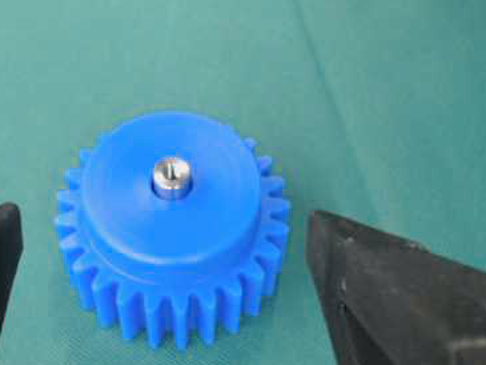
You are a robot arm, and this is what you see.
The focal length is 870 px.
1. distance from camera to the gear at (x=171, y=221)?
27.3 centimetres
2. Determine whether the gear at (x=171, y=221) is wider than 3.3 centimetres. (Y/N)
Y
